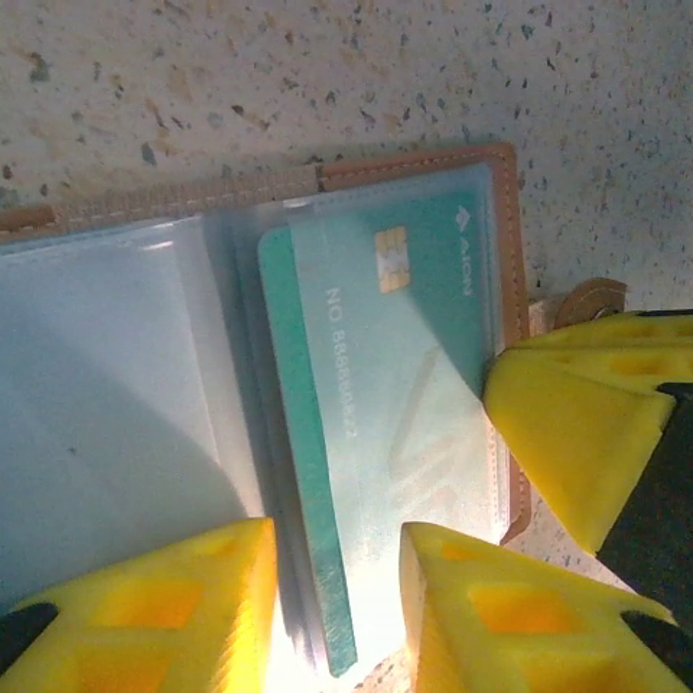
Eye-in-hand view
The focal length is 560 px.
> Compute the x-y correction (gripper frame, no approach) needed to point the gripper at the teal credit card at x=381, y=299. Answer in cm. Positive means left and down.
(-0.8, -3.4)
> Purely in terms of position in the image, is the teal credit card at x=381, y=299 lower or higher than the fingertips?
higher
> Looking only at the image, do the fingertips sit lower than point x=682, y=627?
no
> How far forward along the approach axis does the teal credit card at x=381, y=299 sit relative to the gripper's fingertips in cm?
2.7
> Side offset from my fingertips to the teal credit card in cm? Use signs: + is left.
-0.8
